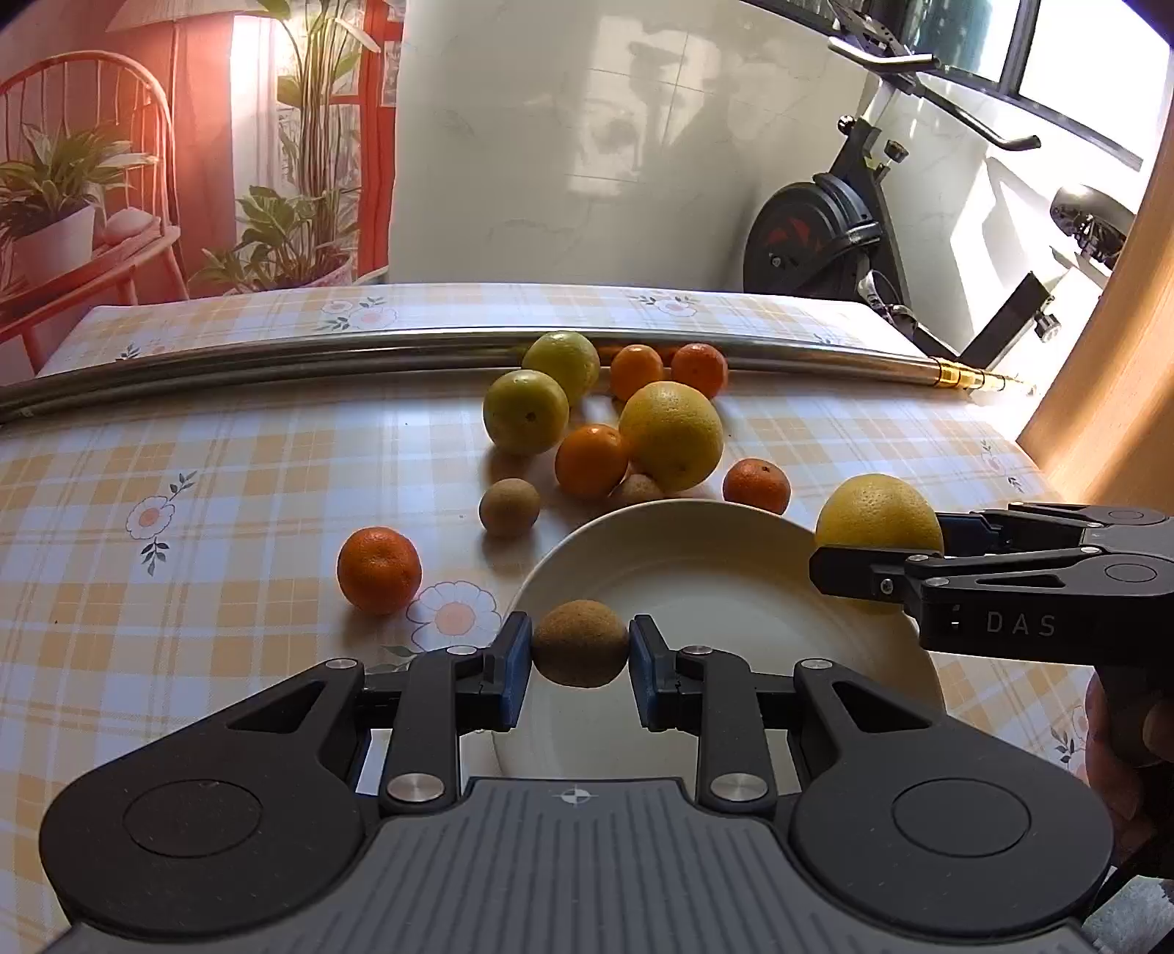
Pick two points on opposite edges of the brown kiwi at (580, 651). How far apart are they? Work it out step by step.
Physical span: about 2.4 cm
Edges: (580, 599), (580, 687)
Span in the image = 687 - 599 = 88 px
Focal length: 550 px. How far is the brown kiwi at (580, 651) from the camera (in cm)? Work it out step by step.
Depth = focal length * physical span / span in the image = 550 * 2.4 / 88 = 15.0 cm
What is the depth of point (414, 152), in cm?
109.9
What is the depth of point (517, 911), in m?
0.042
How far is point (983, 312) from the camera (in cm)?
97.7
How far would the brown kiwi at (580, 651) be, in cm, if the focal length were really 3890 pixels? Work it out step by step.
Depth = focal length * physical span / span in the image = 3890 * 2.4 / 88 = 106.1 cm
